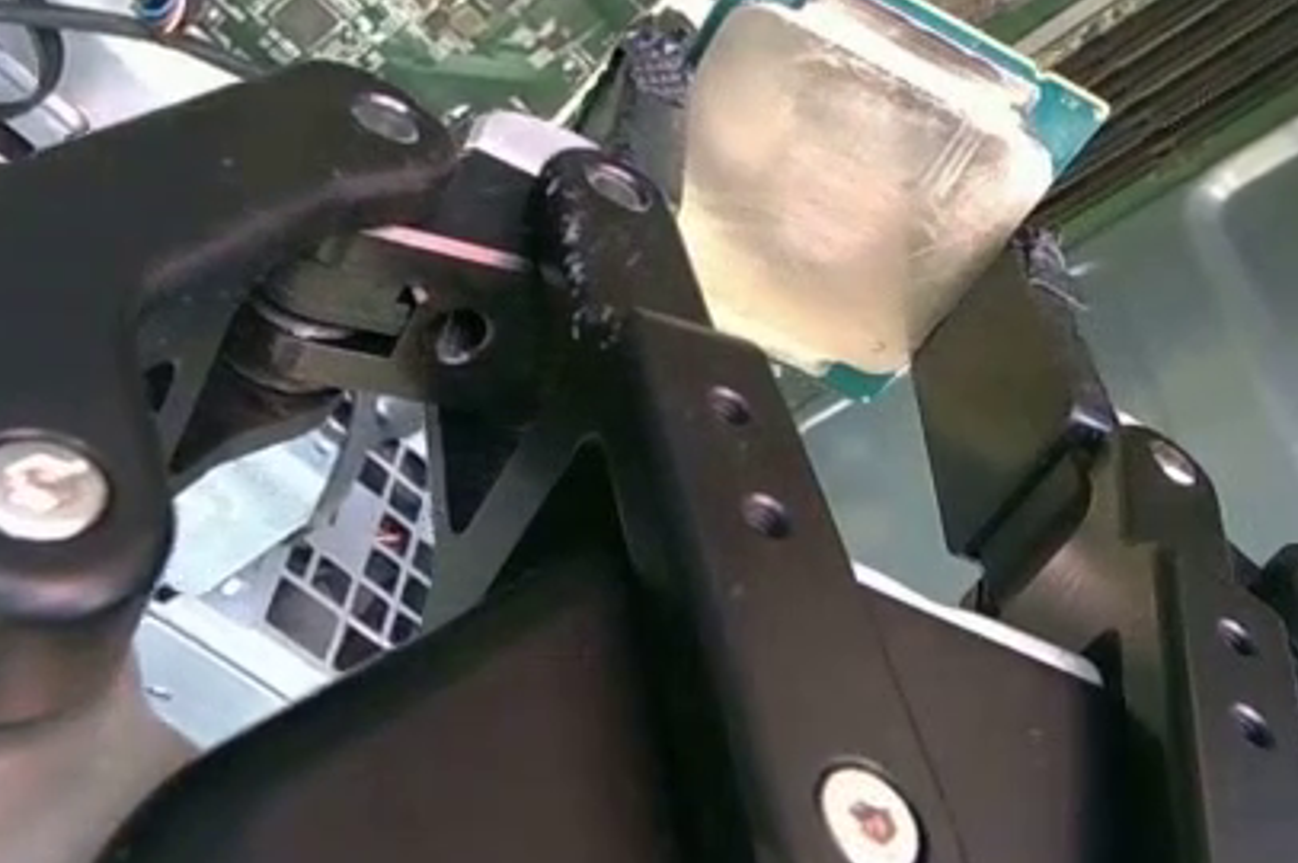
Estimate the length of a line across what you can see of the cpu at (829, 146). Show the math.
Real span ≈ 4.4 cm
Edge pixels: (696, 39), (980, 268)
Span in the image = √((980 - 696)² + (268 - 39)²) = 365 px
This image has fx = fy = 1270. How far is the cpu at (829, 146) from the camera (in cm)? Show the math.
Depth = focal length × real span / span in the image = 1270 × 4.4 / 365 = 15.3 cm
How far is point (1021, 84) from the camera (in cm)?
14.1
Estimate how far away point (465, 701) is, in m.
0.07
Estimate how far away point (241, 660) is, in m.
0.30
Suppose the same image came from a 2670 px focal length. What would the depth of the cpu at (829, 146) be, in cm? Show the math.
Depth = focal length × real span / span in the image = 2670 × 4.4 / 365 = 32.2 cm
